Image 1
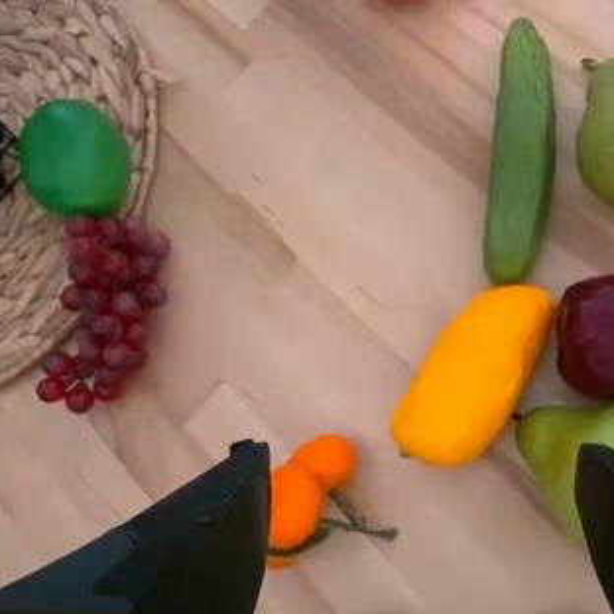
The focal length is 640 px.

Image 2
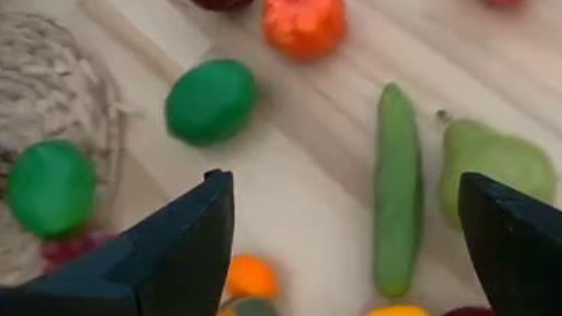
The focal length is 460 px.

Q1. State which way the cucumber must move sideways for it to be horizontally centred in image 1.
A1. left

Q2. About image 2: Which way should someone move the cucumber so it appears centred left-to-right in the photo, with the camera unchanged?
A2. left

